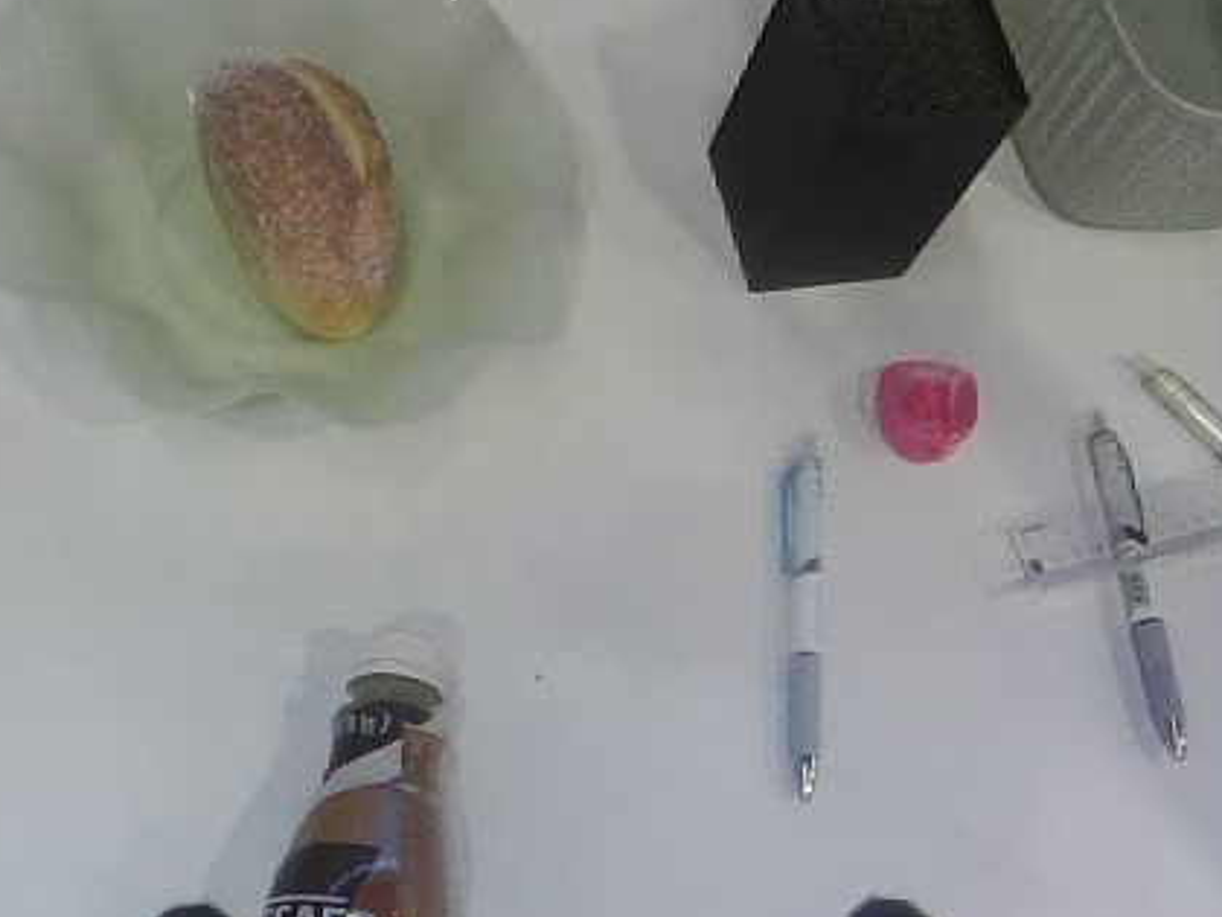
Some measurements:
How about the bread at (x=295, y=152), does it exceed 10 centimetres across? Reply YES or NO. NO
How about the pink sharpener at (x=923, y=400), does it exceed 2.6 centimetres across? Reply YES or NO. YES
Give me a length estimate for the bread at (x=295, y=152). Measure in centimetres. 9.6 centimetres
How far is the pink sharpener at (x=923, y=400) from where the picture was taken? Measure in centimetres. 57.0 centimetres
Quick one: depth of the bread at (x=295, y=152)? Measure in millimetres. 500 millimetres
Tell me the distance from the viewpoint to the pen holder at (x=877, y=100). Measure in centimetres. 49.7 centimetres
